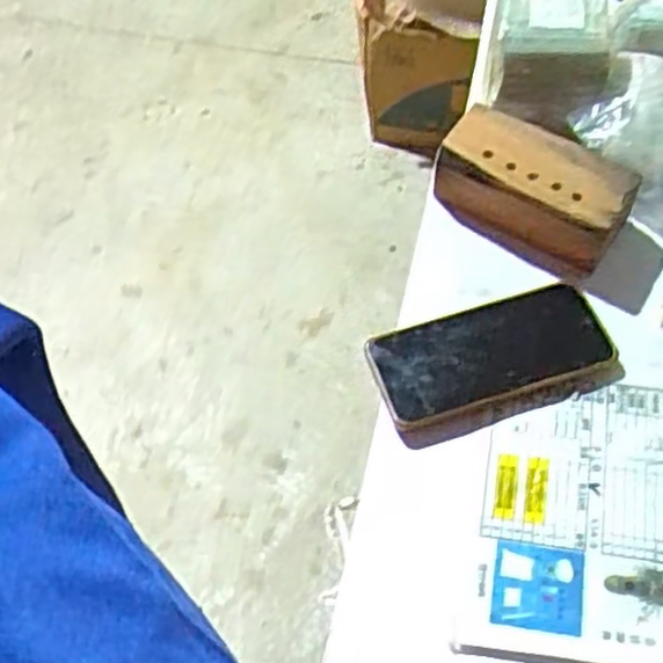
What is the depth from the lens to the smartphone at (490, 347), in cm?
58.2
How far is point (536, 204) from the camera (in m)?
0.606
